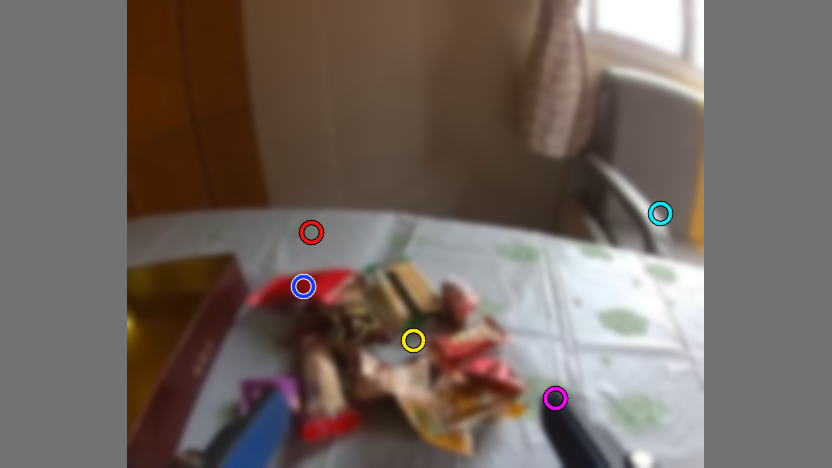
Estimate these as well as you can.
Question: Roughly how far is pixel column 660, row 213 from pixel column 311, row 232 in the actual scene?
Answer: ~106.7 cm.

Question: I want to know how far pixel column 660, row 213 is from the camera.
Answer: ~89.2 cm.

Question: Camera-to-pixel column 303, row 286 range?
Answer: ~31.1 cm.

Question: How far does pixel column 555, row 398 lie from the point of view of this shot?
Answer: ~8.8 cm.

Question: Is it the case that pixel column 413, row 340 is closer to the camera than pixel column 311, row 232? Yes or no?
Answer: Yes.

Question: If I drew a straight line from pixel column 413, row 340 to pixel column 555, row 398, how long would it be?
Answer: ~21.3 cm.

